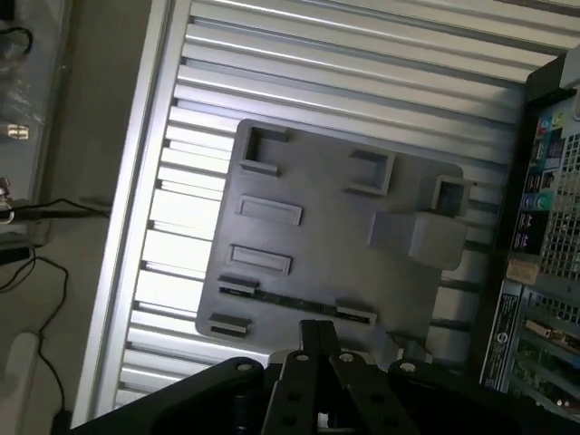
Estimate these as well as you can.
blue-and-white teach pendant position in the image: no blue-and-white teach pendant visible
grey holder tray (x, y): (334, 236)
point-to-point distance the spot at pixel (34, 173)–the spot at pixel (560, 306): 129.7 cm
